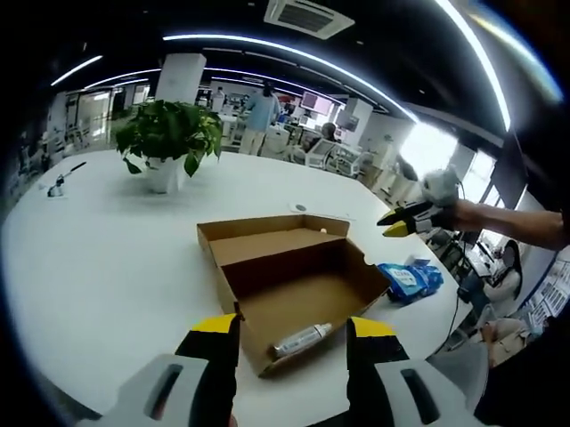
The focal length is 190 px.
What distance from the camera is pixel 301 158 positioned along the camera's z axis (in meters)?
2.604

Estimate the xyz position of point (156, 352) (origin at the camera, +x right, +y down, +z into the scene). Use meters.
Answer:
(-0.201, 0.180, 0.176)

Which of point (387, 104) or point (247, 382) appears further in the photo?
point (387, 104)

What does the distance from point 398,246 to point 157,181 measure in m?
0.898

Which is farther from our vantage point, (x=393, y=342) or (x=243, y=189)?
(x=243, y=189)

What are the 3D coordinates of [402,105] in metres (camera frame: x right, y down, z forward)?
(2.712, -3.117, 3.279)

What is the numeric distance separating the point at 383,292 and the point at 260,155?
2.903m

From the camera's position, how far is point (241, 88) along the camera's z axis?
492.9 centimetres

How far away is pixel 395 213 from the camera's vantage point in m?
0.346

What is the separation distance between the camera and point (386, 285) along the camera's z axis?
342 mm

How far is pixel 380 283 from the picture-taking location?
0.353 m

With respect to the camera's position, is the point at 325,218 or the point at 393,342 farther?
the point at 325,218

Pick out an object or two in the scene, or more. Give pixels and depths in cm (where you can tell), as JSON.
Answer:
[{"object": "blue wipes pack", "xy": [409, 279], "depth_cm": 44.2}, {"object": "white tube", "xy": [301, 339], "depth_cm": 25.2}, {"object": "box", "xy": [295, 285], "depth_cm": 37.3}, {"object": "white table", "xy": [107, 258]}, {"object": "potted plant", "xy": [167, 142], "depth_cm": 35.6}]

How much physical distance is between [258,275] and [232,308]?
9.2cm

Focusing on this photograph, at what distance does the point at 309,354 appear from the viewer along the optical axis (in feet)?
0.858

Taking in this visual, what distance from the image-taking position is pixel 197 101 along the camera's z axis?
3757 millimetres

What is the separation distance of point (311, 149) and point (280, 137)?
66.1 cm

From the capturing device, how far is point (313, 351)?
26.7 centimetres
